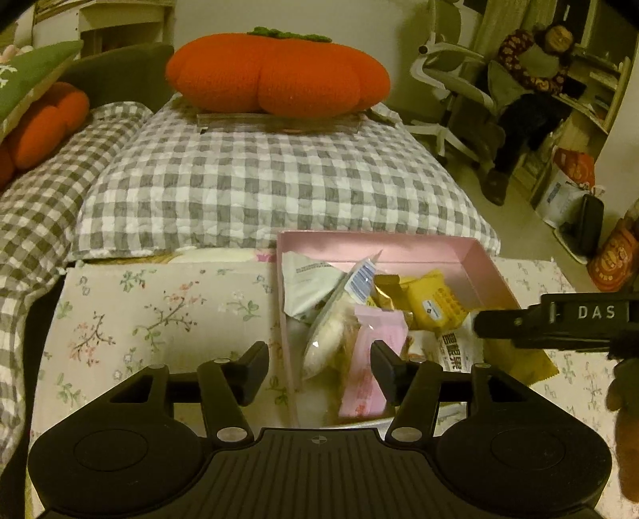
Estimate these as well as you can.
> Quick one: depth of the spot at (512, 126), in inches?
approx. 42.3 inches
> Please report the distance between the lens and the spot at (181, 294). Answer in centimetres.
approx. 26.9 centimetres
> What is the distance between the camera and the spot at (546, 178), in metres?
approx. 1.300 metres
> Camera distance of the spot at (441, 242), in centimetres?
approx. 34.6 centimetres
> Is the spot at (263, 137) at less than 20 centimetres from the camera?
no
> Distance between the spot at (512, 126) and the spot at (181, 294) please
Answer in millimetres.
approx. 1512 millimetres
